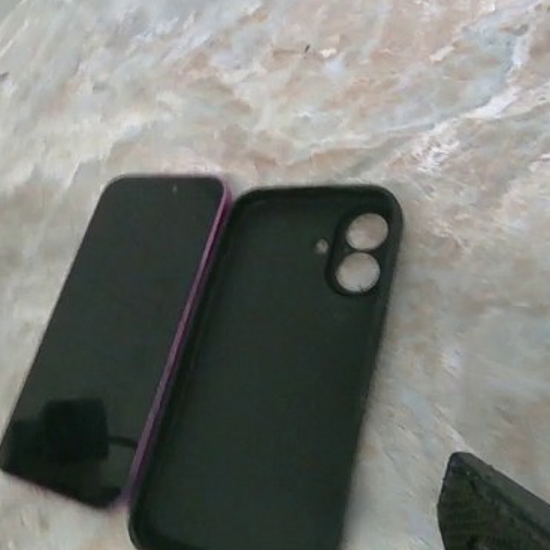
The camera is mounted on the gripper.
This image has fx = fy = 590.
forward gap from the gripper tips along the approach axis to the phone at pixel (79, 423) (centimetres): 11.3
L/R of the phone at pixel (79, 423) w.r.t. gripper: left
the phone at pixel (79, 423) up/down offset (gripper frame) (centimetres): down 8.3
